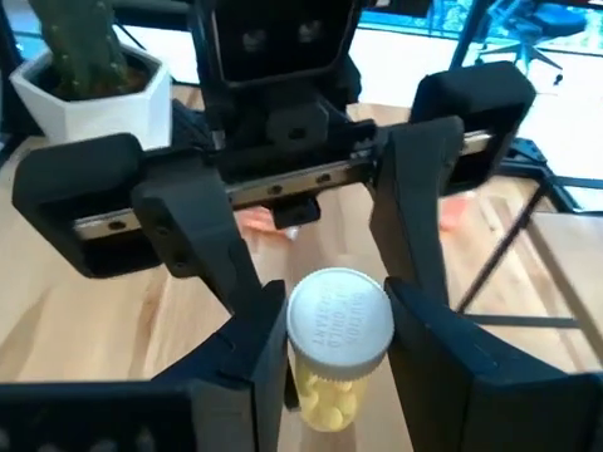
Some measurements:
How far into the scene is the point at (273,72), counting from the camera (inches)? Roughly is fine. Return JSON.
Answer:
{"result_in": 6}
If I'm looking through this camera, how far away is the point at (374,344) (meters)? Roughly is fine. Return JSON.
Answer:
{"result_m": 0.09}
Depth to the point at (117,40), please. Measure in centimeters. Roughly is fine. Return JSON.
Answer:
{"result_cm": 38}
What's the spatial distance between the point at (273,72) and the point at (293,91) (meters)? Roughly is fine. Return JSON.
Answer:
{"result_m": 0.01}
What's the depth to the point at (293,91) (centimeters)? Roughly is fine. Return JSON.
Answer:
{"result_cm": 15}
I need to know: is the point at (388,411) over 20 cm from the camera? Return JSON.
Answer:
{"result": true}
